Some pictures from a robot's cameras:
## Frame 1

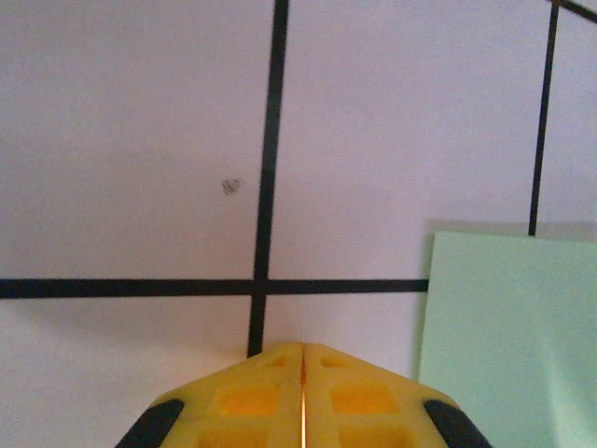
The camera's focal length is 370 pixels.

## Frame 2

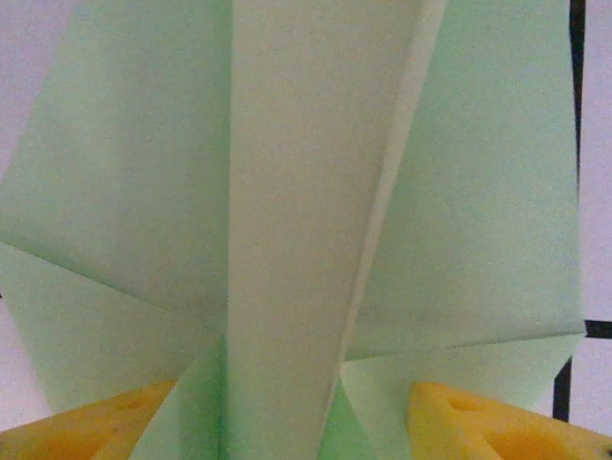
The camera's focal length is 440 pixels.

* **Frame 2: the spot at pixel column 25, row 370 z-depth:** 8.9 cm
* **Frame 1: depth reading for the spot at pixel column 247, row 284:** 9.0 cm
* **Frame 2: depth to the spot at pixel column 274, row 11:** 9.1 cm
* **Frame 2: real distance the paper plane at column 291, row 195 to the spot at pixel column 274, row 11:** 3.8 cm
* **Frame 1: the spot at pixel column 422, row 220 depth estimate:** 11.0 cm
